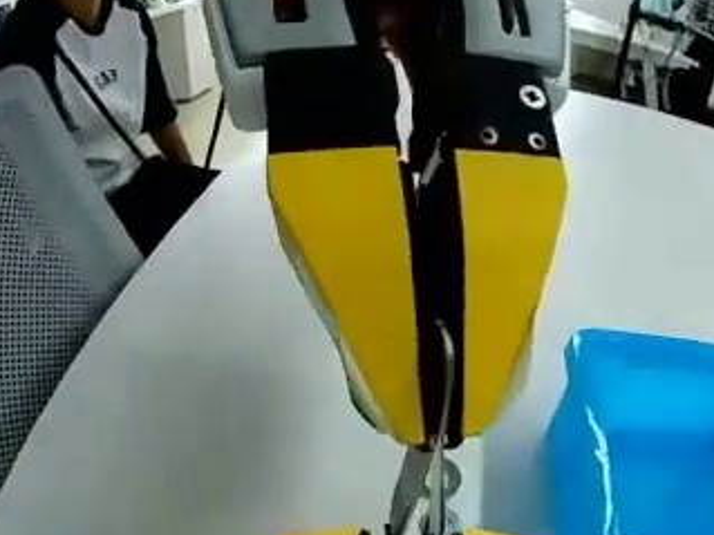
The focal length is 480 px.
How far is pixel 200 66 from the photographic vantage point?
3.096 m

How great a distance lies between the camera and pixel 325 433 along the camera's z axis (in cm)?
18.9

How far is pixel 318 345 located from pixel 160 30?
10.834 ft

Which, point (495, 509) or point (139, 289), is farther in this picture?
point (139, 289)

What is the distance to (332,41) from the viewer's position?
0.260 feet

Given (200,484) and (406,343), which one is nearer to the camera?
(406,343)

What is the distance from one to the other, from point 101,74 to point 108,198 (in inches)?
8.87

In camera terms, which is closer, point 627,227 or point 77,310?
point 77,310

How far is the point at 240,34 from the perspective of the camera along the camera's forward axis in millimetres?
79

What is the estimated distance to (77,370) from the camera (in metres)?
0.214

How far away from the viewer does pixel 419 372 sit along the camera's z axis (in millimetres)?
69

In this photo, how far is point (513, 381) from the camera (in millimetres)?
73

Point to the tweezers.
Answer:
(421, 482)

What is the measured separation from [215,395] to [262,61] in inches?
6.46

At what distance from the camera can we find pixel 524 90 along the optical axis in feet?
0.264

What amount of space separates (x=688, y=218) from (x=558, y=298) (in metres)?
0.211

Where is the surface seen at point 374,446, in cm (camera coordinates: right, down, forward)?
(0.6, 7.3, 18.3)

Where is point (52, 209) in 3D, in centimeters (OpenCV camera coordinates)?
(-18.3, -3.9, 24.1)
